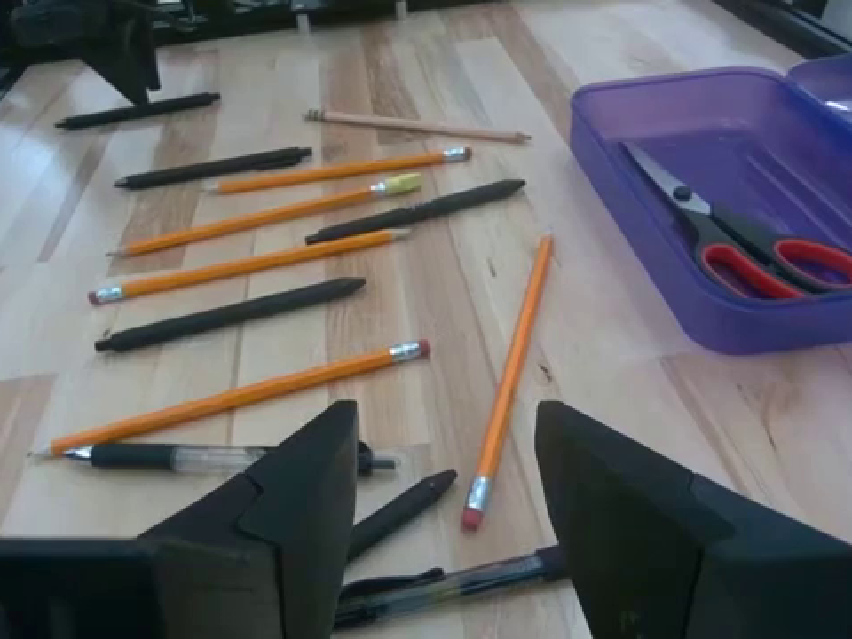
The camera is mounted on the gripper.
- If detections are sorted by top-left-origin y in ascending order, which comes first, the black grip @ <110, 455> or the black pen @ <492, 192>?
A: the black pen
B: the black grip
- A
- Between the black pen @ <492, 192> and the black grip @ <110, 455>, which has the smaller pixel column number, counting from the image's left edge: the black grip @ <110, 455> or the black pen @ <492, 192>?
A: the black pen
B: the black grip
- B
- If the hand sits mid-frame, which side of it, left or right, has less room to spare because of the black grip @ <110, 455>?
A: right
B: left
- B
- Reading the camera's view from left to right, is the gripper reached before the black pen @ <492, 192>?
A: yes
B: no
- A
